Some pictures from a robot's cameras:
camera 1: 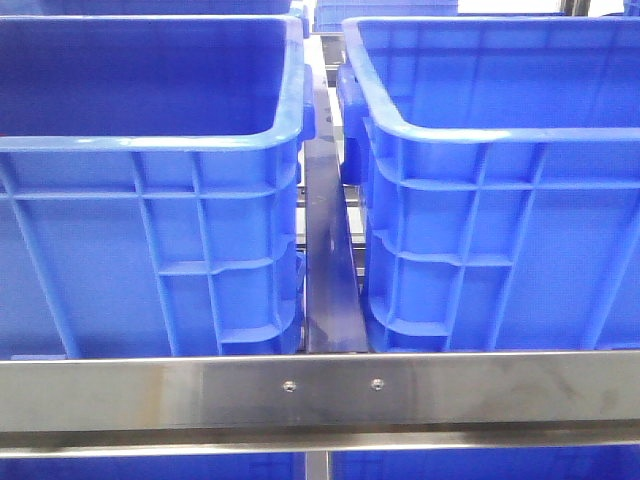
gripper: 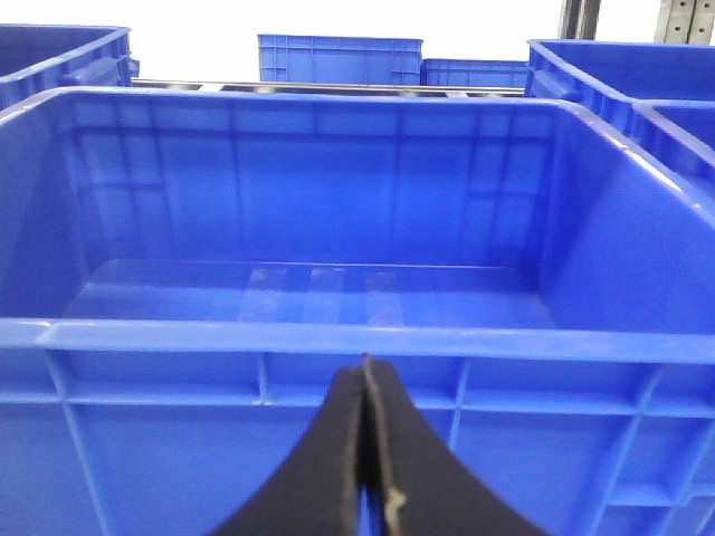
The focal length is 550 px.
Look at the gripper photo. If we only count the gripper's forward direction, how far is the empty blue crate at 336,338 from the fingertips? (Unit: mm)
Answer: 55 millimetres
